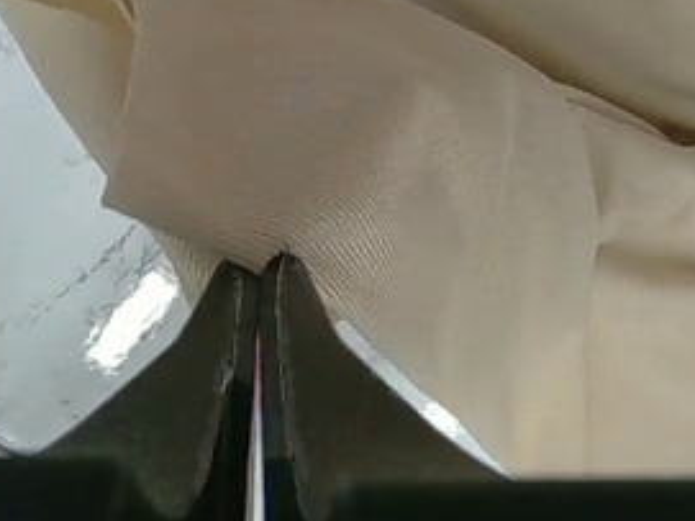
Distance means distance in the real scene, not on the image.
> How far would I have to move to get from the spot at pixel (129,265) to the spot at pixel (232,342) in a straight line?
Approximately 191 millimetres
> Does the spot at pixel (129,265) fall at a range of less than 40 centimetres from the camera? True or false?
True
